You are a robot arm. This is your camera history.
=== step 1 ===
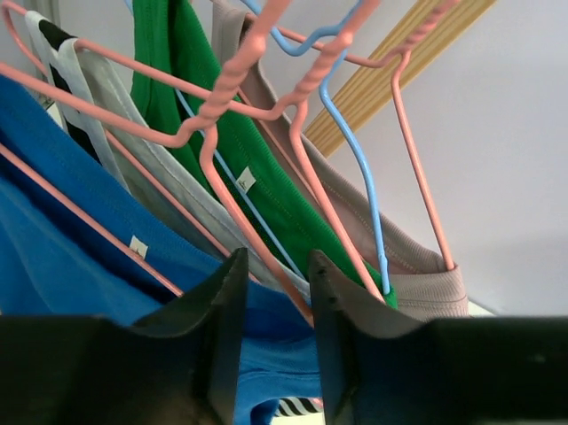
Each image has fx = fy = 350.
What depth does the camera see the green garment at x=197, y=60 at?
0.224 m
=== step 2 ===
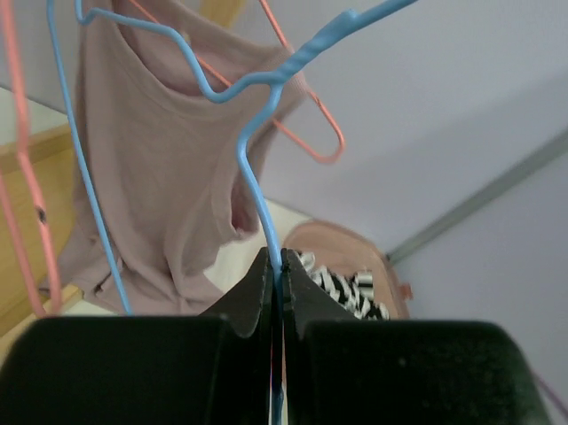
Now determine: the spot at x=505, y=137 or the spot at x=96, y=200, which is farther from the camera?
the spot at x=505, y=137
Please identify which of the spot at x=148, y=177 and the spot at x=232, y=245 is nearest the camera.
the spot at x=148, y=177
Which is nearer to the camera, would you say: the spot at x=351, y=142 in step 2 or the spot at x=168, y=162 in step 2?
the spot at x=168, y=162 in step 2
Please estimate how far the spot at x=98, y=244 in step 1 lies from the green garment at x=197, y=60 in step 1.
0.132 m
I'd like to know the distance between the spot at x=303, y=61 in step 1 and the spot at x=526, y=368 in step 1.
0.492 m
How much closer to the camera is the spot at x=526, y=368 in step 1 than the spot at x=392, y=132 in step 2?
0.716 m
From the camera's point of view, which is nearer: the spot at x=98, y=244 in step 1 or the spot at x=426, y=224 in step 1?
the spot at x=98, y=244 in step 1
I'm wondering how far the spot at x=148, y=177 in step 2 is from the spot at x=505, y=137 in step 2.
0.761 m
